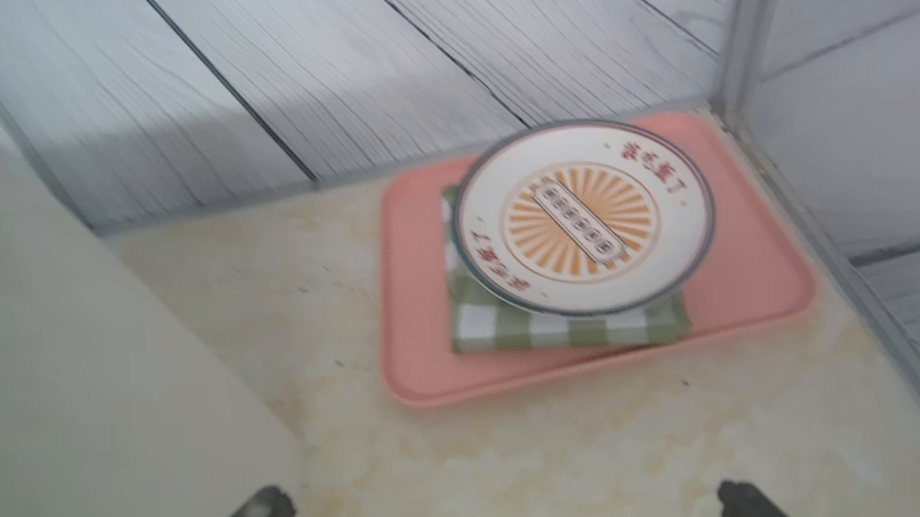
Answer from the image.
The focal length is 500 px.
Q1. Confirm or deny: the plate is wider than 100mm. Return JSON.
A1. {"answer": true}

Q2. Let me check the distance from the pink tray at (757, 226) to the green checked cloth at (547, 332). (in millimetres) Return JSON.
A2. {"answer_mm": 184}

